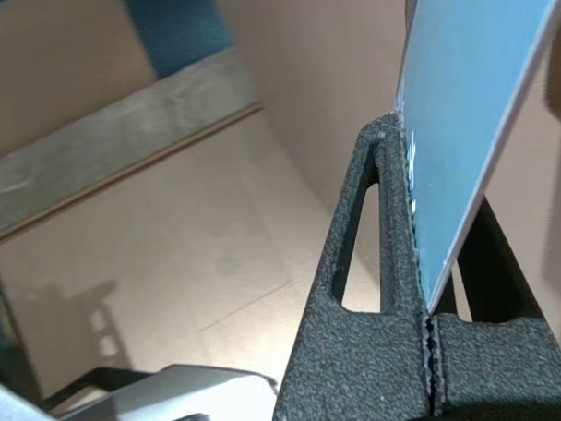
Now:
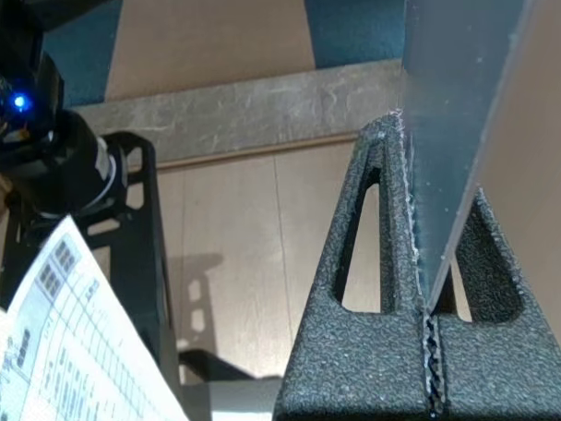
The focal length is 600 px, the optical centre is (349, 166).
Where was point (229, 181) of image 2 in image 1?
[103, 211]
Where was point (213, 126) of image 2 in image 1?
[74, 165]
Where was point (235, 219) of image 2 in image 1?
[118, 243]
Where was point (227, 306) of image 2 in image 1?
[134, 325]
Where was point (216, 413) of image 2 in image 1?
[122, 416]
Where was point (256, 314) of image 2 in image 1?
[160, 322]
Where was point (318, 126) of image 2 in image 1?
[172, 132]
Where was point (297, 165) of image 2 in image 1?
[163, 175]
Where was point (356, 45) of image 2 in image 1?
[189, 47]
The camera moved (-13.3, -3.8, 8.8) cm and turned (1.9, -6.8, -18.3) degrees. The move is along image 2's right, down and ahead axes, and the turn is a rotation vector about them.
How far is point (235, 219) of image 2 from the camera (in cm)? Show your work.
Match in image 1: (118, 243)
Lens distortion: small
With the camera's turn undone = (118, 243) rotated by (-1.9, 6.8, 18.3) degrees = (180, 197)
Shift in x = 180 - 235 = -55 px
Pixels from centre = 180 - 349 = -169 px
Depth = (focal length · move right - pixels from centre · move ahead) / shift = (600 · (-13.3) - (-169) · 8.8) / (-55) = (-7980 - (-1487.2)) / (-55) = -6492.8 / (-55) = 118.1 cm
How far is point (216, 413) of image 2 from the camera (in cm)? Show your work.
Match in image 1: (122, 416)
Lens distortion: small
With the camera's turn undone = (122, 416) rotated by (-1.9, 6.8, 18.3) degrees = (130, 357)
Shift in x = 130 - 216 = -86 px
Pixels from centre = 130 - 349 = -219 px
Depth = (focal length · move right - pixels from centre · move ahead) / shift = (600 · (-13.3) - (-219) · 8.8) / (-86) = (-7980 - (-1927.2)) / (-86) = -6052.8 / (-86) = 70.4 cm
